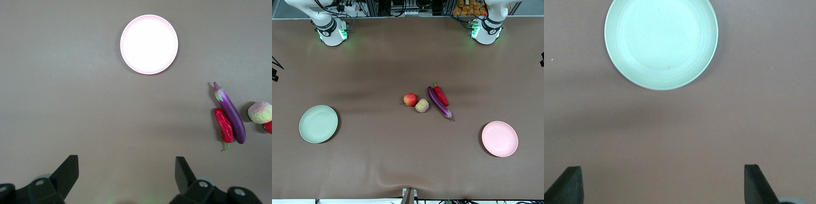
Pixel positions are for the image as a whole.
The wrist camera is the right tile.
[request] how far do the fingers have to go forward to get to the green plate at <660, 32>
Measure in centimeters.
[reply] 41.1 cm
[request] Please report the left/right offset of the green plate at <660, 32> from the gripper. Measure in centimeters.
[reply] Left 2.9 cm
